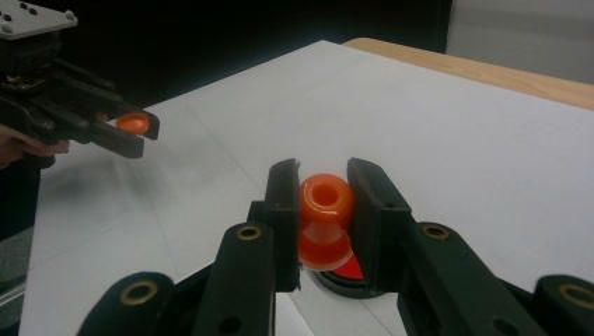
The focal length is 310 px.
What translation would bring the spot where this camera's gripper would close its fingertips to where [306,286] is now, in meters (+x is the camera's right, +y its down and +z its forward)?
(-0.002, 0.072, 0.089)

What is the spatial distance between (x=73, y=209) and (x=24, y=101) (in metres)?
0.115

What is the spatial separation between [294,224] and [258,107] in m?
0.357

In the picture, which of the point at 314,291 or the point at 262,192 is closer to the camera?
the point at 314,291

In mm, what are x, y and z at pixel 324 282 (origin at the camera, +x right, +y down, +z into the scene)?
(18, 73, 195)

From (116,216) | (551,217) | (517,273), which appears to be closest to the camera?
(517,273)

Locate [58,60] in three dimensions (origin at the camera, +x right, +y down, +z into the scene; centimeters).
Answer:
(-21.6, -9.7, 27.3)

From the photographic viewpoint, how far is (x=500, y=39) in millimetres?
1370

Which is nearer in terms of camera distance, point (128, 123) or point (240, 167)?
point (128, 123)

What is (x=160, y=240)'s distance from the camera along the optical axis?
256mm

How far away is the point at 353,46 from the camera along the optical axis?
1.901 feet

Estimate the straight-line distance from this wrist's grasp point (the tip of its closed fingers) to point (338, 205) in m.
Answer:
0.022

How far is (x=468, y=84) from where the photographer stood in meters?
0.370

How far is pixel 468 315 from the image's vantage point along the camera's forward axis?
47 mm

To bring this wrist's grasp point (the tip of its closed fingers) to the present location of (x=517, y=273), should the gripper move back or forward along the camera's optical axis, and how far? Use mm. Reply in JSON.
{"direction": "forward", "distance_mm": 71}

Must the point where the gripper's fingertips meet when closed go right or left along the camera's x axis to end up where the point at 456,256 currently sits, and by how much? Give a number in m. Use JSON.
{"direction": "right", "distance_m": 0.023}

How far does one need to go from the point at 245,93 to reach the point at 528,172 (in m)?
0.357

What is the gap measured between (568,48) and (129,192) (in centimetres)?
161.4

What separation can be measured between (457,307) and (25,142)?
0.339 meters

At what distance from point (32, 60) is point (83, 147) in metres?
0.182

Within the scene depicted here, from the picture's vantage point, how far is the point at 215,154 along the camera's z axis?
0.344 metres

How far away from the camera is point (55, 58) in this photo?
26.8 cm

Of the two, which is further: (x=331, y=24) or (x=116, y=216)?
(x=331, y=24)

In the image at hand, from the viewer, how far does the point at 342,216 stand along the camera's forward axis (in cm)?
9.1

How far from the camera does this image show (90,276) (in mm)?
237

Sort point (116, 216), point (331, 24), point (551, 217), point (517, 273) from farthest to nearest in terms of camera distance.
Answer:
point (331, 24) → point (116, 216) → point (551, 217) → point (517, 273)

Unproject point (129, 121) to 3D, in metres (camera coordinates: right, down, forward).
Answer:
(-0.151, -0.042, 0.274)
